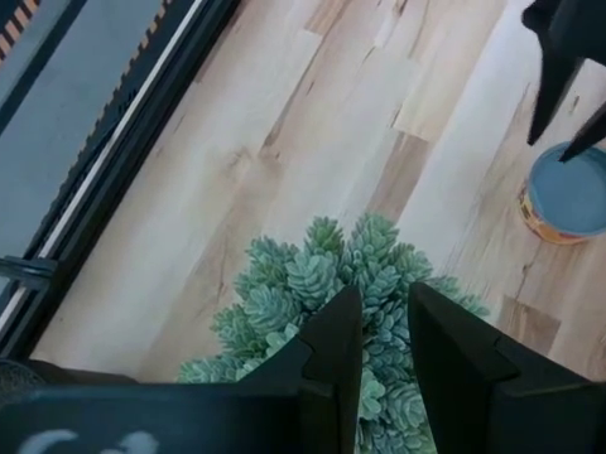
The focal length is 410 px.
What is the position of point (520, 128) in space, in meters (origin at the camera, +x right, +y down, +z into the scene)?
(0.168, -0.077, 0.299)

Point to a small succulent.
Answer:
(341, 284)

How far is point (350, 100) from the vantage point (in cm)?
34.3

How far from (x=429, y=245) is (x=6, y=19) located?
217.1 cm

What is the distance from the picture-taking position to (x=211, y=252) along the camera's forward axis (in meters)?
0.342

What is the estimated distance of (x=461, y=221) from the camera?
0.966 feet

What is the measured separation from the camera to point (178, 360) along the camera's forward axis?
32.8 cm

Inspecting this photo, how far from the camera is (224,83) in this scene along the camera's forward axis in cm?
38.0

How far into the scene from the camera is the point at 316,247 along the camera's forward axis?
0.694 feet

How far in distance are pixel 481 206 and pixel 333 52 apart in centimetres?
18.5

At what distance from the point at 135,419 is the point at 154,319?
12.84 inches

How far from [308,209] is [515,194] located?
0.158m

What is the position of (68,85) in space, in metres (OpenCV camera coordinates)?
(-0.887, -0.542, 1.656)

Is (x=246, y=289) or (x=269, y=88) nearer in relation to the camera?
(x=246, y=289)

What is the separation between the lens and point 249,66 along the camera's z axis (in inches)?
14.87

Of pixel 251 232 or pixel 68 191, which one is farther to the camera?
pixel 68 191

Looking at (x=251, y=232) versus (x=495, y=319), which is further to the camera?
(x=251, y=232)

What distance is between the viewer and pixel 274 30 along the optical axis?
380mm
